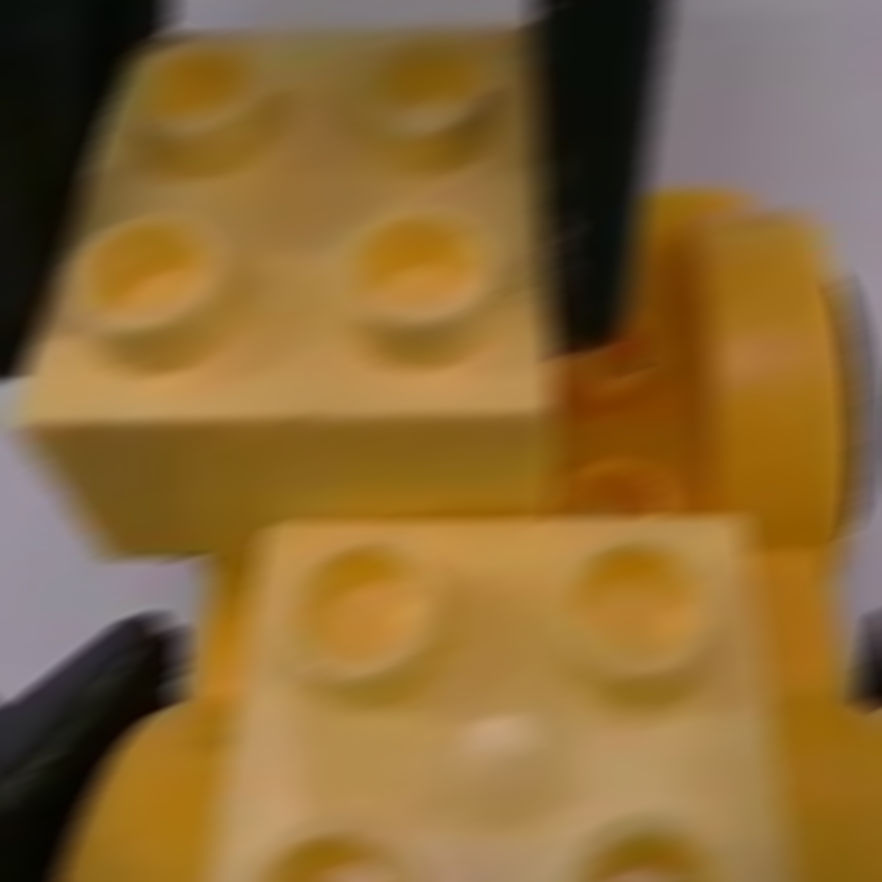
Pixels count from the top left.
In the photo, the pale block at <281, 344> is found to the left of the gripper.
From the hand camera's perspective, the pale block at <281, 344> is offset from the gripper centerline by 40 mm up.
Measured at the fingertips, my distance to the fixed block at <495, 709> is 33 mm.
